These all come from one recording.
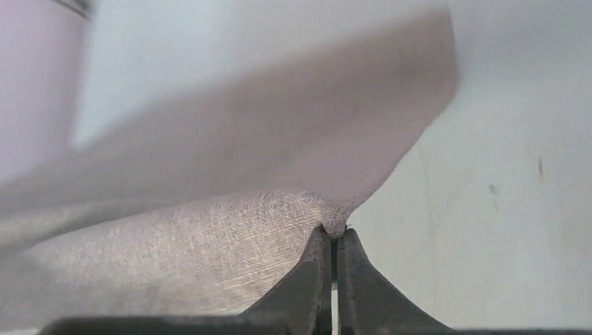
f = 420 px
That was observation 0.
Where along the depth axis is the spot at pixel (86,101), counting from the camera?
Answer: about 86.4 cm
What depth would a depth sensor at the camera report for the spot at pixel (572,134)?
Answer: about 38.5 cm
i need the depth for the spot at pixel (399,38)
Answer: about 51.7 cm
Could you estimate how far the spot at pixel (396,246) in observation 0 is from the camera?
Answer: about 45.5 cm
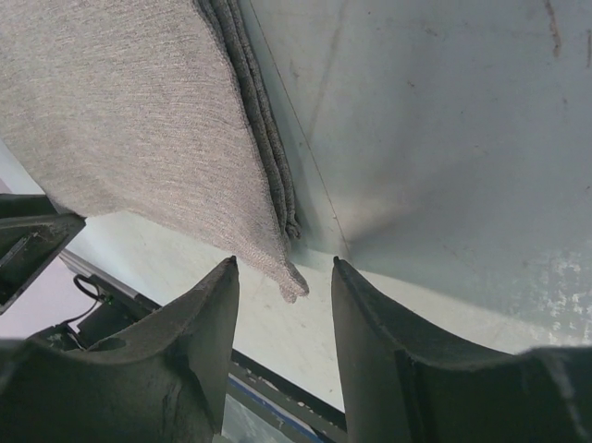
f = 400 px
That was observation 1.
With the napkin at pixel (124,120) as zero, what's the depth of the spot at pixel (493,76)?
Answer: about -10.8 cm
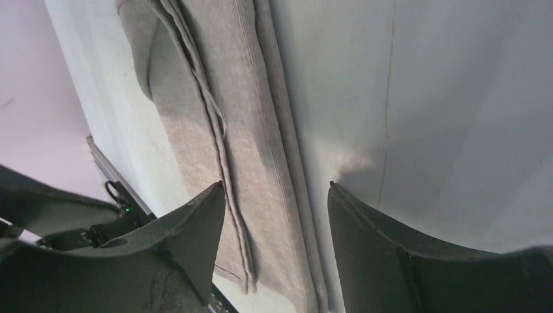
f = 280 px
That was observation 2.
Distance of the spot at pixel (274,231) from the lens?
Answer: about 20.2 cm
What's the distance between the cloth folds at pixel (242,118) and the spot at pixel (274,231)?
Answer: about 8.4 cm
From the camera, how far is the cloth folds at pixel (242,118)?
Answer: about 17.6 cm
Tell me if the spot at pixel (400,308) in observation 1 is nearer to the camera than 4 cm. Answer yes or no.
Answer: no
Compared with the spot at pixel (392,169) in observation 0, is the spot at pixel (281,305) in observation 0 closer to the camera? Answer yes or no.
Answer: yes
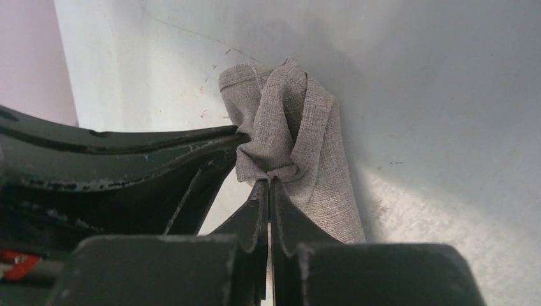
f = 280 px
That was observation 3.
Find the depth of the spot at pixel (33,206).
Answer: about 8.0 cm
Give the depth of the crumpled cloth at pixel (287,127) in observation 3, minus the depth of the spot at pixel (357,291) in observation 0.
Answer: 5.0 cm
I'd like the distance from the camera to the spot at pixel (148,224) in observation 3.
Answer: about 12.9 cm
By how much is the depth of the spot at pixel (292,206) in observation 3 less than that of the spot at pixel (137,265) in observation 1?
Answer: 27.7 cm
